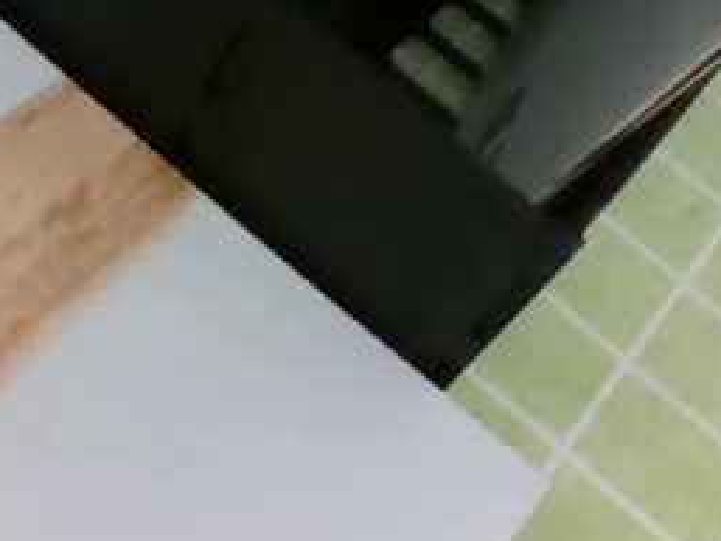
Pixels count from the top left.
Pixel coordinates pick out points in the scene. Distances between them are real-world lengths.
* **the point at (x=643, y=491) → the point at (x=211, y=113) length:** 14.9 centimetres
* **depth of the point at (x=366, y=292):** 37.5 centimetres
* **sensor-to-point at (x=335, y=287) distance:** 37.9 centimetres
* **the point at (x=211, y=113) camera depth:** 36.9 centimetres
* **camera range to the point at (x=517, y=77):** 45.1 centimetres
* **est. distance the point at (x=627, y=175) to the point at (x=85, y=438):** 13.0 centimetres
